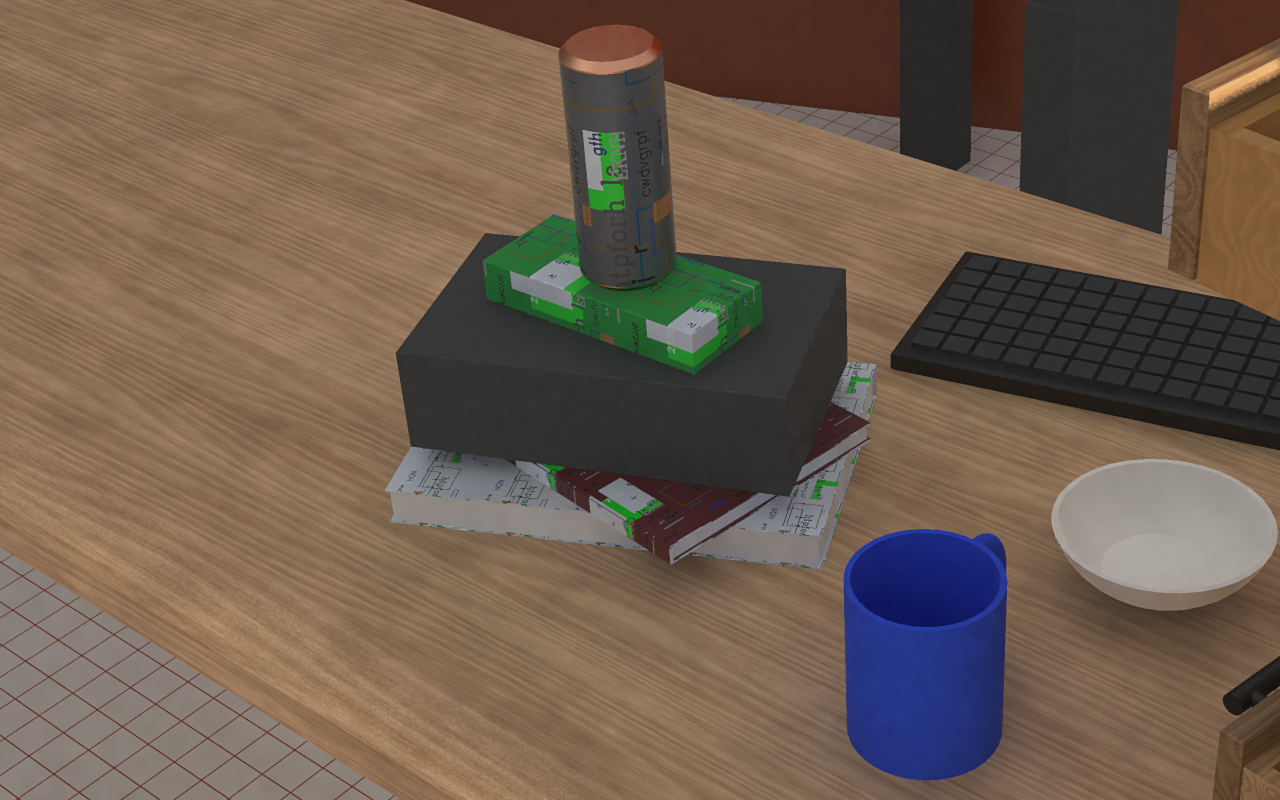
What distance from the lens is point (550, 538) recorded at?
45.33 inches

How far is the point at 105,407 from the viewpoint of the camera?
4.251 ft

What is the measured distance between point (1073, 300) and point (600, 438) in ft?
1.120

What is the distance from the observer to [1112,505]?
1115 mm

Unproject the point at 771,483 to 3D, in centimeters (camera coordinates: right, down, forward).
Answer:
(7.0, 4.4, 110.9)

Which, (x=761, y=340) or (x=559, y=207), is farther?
(x=559, y=207)

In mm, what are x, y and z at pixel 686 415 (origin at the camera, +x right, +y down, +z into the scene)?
(24, 8, 1101)

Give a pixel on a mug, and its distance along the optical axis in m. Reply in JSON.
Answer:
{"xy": [925, 673], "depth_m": 0.942}

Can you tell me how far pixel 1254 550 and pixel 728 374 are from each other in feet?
0.930

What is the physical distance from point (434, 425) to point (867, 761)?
1.048 feet

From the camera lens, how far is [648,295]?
111.9 centimetres

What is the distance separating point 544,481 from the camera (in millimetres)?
1155

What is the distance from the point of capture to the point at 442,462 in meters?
1.181

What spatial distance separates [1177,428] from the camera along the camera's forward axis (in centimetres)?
119.4

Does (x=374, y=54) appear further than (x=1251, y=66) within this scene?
Yes

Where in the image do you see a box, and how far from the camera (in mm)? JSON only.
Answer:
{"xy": [625, 397], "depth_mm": 1107}

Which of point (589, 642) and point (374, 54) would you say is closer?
point (589, 642)

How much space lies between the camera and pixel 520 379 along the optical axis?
1.123m

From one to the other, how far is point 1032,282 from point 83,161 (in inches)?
28.63
